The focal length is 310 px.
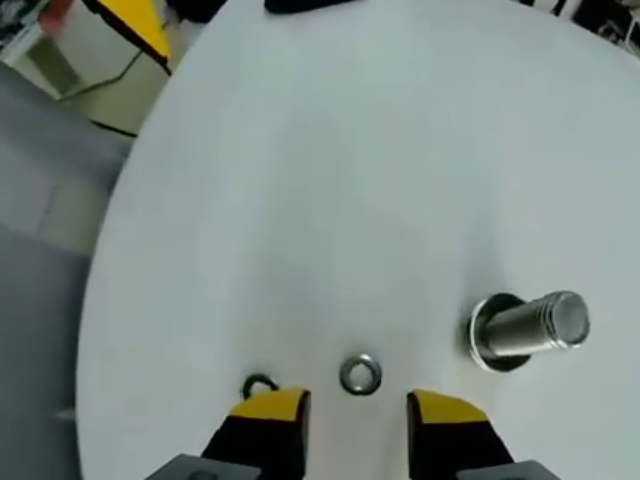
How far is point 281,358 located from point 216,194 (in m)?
0.102

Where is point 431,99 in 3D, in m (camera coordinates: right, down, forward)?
(0.075, -0.099, 0.188)

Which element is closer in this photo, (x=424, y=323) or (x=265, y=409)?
(x=265, y=409)

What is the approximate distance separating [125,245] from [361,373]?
0.163m

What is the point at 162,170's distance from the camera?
0.627ft

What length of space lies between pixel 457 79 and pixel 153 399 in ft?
0.959

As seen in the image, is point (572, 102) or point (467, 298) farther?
point (572, 102)

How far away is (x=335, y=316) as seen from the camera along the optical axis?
0.467ft

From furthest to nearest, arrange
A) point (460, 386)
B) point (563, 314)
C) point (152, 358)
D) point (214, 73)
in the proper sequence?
point (214, 73) > point (152, 358) > point (460, 386) > point (563, 314)

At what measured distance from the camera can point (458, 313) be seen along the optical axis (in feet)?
0.444

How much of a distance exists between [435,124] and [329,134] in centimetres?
6.9

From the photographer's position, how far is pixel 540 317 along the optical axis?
0.075m

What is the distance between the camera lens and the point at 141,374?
5.54 inches

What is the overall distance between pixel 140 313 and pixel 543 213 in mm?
245

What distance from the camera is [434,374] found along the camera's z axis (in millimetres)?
126

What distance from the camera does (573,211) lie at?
147 mm

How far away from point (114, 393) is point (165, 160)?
15.7 centimetres

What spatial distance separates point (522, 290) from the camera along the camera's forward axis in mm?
135

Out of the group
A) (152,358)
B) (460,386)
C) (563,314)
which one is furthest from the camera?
(152,358)

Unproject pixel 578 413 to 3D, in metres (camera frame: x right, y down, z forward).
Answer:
(0.140, 0.094, 0.103)

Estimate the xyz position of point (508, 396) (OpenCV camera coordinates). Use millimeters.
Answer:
(91, 76, 116)

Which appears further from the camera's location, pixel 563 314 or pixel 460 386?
pixel 460 386

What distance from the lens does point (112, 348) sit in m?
0.148
